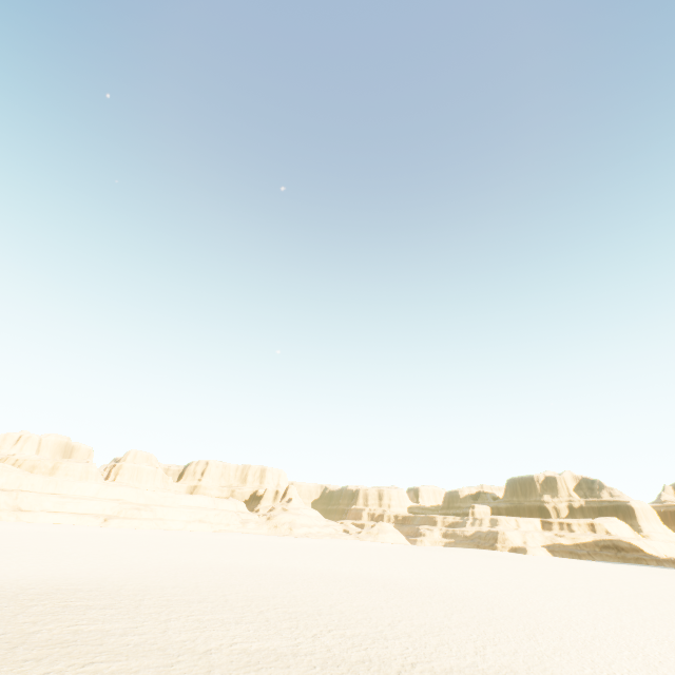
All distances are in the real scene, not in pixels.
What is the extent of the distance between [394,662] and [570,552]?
87.4 m

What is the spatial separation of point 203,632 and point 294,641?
9.83 feet

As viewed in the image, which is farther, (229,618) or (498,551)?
(498,551)

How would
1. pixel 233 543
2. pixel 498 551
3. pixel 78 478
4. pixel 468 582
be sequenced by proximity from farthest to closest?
pixel 78 478
pixel 498 551
pixel 233 543
pixel 468 582

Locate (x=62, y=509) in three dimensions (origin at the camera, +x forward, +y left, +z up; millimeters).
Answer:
(65875, 53626, -33658)

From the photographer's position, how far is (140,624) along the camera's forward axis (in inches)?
438

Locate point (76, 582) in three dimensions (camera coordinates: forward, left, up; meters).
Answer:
(16.73, 12.94, -12.16)

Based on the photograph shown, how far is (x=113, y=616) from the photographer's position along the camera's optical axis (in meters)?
11.8

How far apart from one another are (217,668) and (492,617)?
535 inches

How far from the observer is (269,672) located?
831 cm

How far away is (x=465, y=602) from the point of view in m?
18.9

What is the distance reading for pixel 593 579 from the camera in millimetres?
37312

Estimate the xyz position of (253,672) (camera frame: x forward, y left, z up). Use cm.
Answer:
(824, 205, -818)

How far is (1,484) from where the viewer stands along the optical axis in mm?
62531

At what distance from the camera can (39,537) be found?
129ft

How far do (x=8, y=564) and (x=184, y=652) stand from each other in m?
19.8

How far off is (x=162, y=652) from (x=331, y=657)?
458 cm

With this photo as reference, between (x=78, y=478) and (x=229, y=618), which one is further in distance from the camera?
(x=78, y=478)

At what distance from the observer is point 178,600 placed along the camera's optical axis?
1469 cm

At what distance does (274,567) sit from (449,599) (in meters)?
14.7

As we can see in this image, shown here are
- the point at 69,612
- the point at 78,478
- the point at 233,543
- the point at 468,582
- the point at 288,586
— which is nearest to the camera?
the point at 69,612

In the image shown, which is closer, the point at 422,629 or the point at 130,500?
the point at 422,629

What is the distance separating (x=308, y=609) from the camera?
14.9 m
